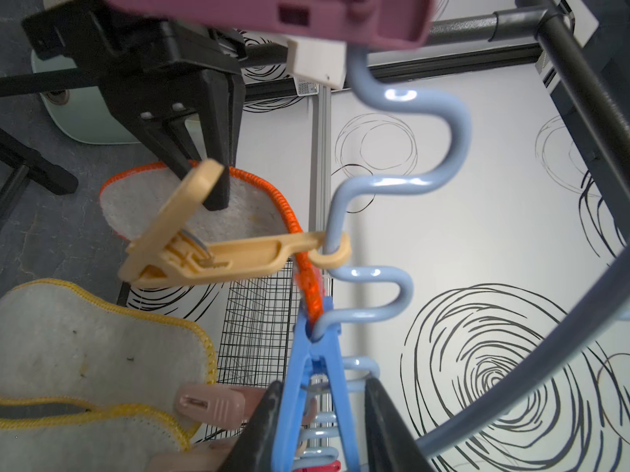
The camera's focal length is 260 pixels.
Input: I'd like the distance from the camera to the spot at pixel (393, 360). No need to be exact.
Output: 45 cm
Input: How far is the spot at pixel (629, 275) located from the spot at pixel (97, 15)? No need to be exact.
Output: 21 cm
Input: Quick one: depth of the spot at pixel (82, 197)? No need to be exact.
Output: 47 cm
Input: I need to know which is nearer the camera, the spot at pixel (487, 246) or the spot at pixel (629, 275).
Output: the spot at pixel (629, 275)
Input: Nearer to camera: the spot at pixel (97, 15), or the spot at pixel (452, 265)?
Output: the spot at pixel (97, 15)
